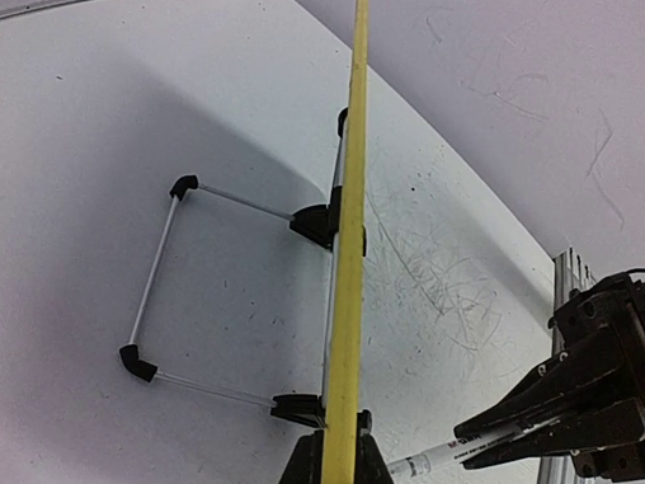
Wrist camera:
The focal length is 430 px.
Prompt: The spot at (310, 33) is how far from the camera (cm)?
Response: 60.9 centimetres

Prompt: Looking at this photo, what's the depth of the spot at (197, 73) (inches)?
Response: 16.2 inches

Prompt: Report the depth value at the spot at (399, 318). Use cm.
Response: 39.0 centimetres

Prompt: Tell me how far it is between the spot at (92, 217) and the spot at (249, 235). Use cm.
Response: 12.4 centimetres

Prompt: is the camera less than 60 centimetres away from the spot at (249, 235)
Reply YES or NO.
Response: YES

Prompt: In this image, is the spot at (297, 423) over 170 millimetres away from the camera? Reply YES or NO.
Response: YES

